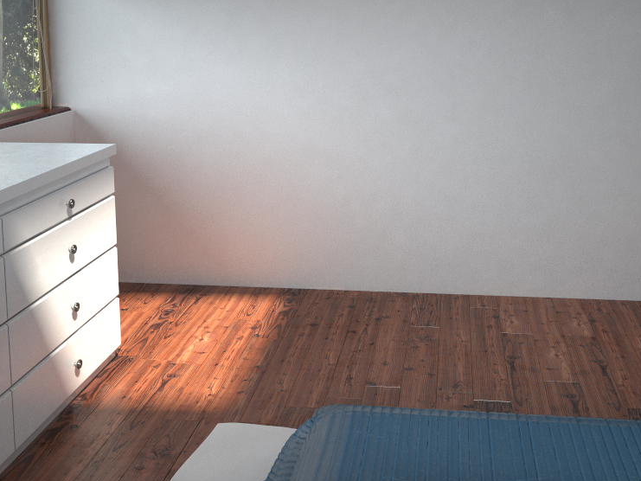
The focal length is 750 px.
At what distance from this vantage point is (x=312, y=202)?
12.6ft

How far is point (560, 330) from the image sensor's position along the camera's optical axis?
3.40m

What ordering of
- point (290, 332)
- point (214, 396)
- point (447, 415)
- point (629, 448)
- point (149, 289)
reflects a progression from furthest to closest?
point (149, 289) > point (290, 332) > point (214, 396) > point (447, 415) > point (629, 448)

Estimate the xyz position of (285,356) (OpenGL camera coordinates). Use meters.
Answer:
(-0.14, -0.46, -3.26)

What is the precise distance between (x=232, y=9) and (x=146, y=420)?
190cm

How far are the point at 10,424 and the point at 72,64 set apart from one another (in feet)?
6.43

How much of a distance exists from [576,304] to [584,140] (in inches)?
30.8

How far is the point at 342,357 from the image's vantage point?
10.6ft

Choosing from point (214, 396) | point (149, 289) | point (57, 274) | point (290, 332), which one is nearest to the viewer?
point (57, 274)

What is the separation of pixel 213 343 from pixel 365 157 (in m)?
1.11

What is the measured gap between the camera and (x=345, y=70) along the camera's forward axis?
142 inches

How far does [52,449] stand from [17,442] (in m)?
0.14

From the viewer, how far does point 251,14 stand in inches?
142

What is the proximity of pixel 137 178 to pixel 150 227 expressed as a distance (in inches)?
10.2

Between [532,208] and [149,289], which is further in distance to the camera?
[149,289]

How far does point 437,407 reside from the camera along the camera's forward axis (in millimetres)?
2837

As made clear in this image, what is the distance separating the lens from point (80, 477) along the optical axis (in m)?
2.54

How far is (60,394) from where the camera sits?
2829mm

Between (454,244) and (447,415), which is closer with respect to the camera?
(447,415)

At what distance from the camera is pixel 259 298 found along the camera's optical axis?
3862mm

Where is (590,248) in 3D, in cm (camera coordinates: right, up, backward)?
(130, -4, -365)

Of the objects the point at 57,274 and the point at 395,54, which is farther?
the point at 395,54

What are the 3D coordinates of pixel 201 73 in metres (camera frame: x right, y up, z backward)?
(-0.60, 0.83, -3.73)
